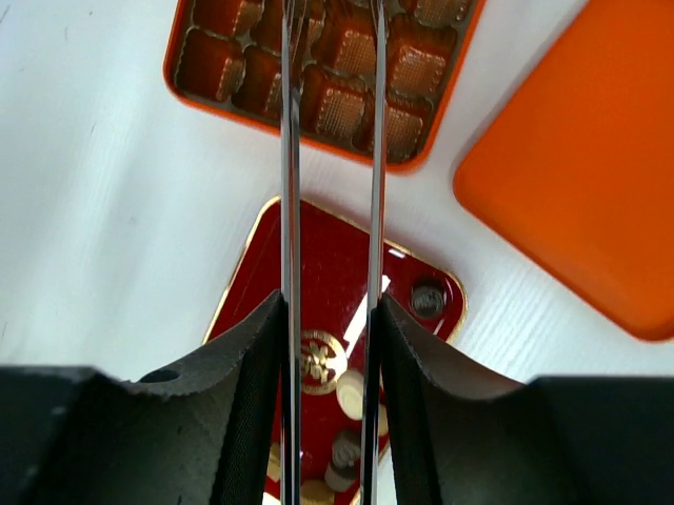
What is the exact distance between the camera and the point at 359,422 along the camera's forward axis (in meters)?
0.33

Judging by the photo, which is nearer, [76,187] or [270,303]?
[270,303]

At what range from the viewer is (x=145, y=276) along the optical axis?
0.36 meters

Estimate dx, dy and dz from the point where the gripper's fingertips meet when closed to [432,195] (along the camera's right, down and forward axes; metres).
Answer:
(0.071, -0.059, 0.151)

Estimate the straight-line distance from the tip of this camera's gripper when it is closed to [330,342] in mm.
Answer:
188

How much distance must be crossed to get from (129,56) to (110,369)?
27.6cm

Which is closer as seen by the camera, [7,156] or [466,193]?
[466,193]

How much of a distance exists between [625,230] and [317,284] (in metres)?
0.22

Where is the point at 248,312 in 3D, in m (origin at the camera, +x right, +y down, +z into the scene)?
(-0.074, 0.050, 0.337)

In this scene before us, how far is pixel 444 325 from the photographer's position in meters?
0.30

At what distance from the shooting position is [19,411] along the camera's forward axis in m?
0.03

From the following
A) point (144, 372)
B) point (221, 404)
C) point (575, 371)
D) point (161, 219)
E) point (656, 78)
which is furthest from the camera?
point (144, 372)

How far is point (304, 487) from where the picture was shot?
0.34 metres

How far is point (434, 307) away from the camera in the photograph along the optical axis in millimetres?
296

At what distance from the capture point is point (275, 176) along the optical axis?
32.2 cm

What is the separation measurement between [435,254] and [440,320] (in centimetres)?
4.9

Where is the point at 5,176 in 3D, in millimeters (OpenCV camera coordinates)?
(-305, -70, 374)

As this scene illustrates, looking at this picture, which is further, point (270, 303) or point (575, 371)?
point (575, 371)

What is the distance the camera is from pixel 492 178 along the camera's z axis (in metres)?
0.29

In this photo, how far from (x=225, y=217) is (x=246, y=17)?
0.496 ft

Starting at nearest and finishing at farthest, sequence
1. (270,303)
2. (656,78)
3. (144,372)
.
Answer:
(270,303), (656,78), (144,372)

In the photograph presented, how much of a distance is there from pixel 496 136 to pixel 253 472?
0.27 meters

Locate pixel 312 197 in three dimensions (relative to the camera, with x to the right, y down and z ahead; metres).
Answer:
(-0.020, -0.042, 0.318)

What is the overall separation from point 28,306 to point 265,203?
0.857 ft

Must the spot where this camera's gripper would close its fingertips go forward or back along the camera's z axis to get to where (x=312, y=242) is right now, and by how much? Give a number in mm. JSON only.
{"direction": "forward", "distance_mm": 172}

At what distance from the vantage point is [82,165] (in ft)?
1.17

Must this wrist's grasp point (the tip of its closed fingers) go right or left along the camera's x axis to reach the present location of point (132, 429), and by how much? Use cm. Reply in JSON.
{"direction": "left", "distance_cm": 1.9}
